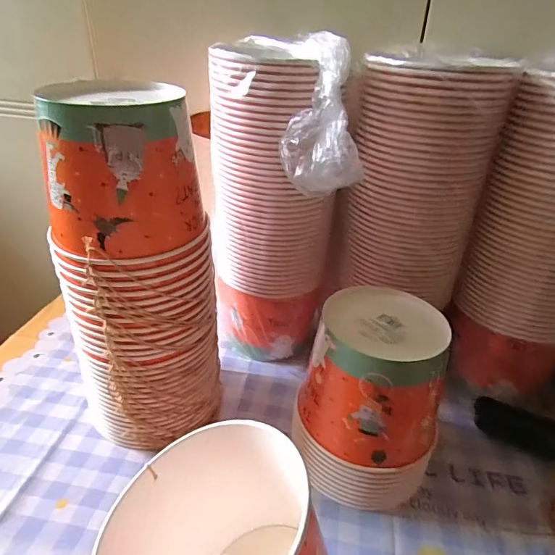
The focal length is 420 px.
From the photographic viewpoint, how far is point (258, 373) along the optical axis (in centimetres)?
64.6

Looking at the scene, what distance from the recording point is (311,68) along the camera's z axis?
0.432 metres

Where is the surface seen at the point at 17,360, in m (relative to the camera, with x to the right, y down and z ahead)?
(-0.400, 0.127, 0.646)

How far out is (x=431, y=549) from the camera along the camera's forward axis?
0.432 m

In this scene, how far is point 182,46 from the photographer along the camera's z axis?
0.643 meters

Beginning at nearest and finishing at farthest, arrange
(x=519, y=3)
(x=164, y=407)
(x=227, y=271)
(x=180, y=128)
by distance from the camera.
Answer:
1. (x=180, y=128)
2. (x=164, y=407)
3. (x=227, y=271)
4. (x=519, y=3)

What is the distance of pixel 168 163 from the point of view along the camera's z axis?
1.252 feet

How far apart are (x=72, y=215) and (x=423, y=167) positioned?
0.360 metres

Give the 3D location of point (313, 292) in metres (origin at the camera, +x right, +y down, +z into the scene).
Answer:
(0.053, 0.022, 0.623)

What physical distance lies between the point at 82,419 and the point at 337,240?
0.421m

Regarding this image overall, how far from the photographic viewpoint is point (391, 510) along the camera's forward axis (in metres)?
0.469

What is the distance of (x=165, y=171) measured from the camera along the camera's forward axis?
0.381 m

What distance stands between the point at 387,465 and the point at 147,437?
27.6cm

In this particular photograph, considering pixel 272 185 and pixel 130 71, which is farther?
pixel 130 71

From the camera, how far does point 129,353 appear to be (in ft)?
1.454

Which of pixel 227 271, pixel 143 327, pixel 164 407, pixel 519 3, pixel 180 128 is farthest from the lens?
pixel 519 3

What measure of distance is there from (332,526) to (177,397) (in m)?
0.219

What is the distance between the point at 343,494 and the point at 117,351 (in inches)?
11.54

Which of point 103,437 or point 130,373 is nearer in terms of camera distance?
point 130,373

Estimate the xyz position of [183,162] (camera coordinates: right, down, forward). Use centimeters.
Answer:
(-8.9, -10.8, 39.7)

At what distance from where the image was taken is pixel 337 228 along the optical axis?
0.598 m

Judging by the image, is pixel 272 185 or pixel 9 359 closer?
pixel 272 185

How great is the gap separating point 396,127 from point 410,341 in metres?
0.232
